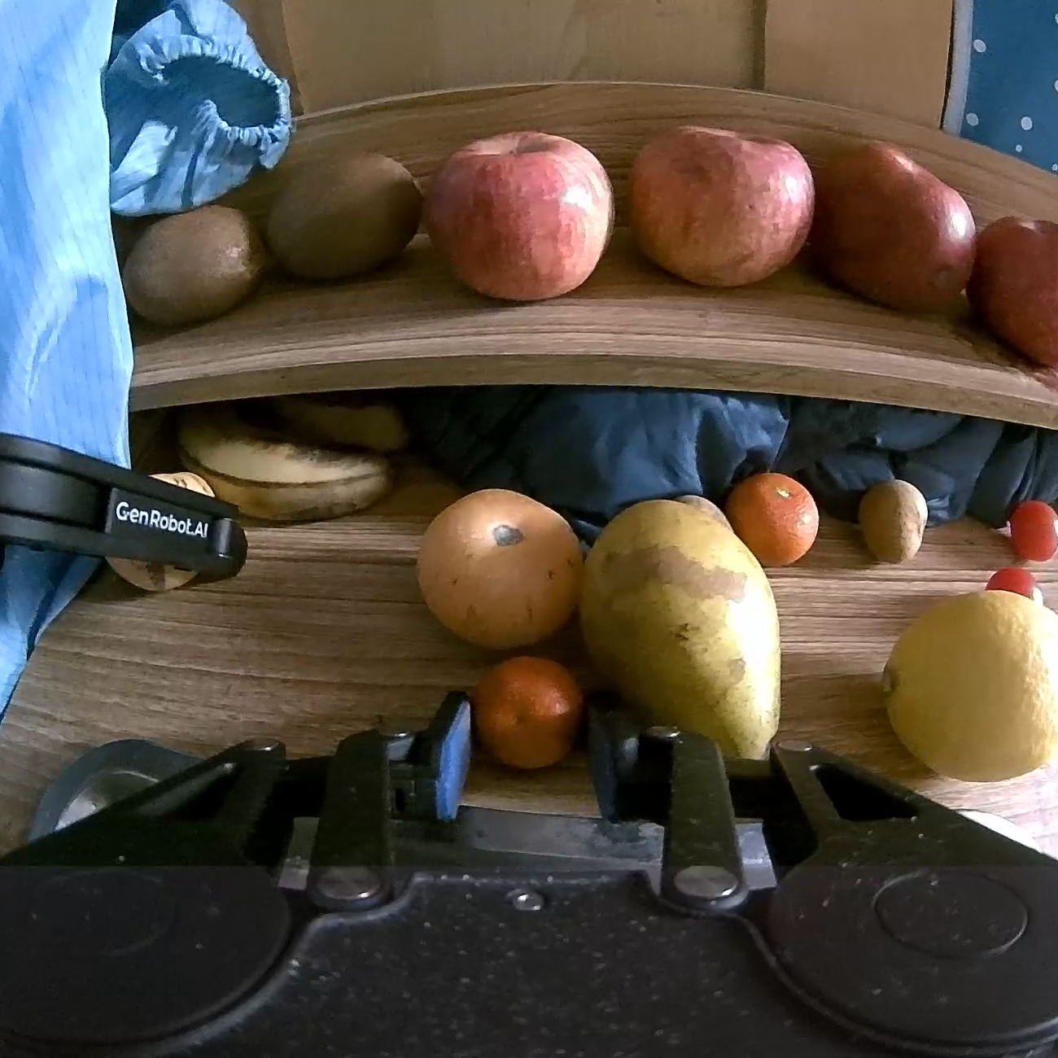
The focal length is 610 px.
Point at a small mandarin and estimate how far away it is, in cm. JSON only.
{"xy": [527, 713], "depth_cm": 14.9}
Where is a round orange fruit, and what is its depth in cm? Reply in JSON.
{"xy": [499, 566], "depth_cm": 16.6}
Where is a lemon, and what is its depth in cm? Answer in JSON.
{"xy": [981, 684], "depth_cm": 12.0}
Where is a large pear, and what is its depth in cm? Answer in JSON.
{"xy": [680, 623], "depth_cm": 13.7}
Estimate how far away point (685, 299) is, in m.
0.192
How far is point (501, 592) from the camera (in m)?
0.166
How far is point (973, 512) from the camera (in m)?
0.207
